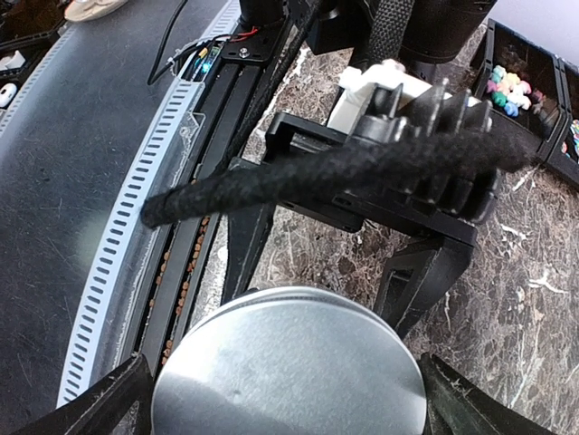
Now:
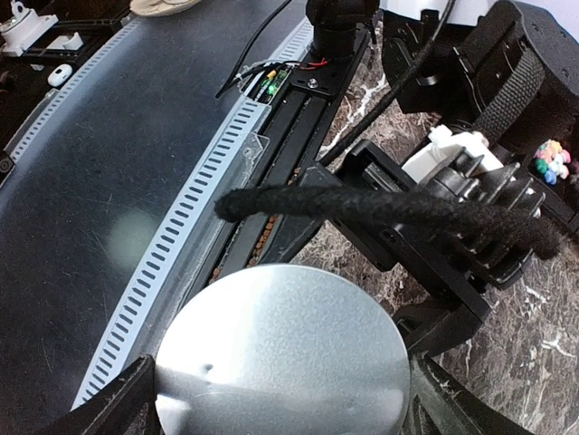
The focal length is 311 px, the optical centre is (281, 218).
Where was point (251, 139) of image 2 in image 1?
[186, 118]
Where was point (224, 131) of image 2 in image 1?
[161, 116]
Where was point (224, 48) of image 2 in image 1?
[156, 36]
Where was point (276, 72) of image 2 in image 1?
[208, 50]
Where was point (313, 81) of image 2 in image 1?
[244, 50]
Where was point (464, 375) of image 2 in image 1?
[446, 328]
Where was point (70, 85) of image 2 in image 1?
[16, 103]
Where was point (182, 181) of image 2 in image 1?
[124, 173]
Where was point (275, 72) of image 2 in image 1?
[206, 49]
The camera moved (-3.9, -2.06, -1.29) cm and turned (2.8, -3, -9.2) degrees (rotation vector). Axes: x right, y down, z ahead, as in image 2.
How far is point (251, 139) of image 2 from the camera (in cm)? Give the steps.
Match in image 1: (186, 118)
Lens distortion: too large to triangulate
Depth ≈ 37.2 cm
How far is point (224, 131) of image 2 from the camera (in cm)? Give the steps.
Match in image 1: (161, 116)
Lens distortion: too large to triangulate
Depth ≈ 37.9 cm
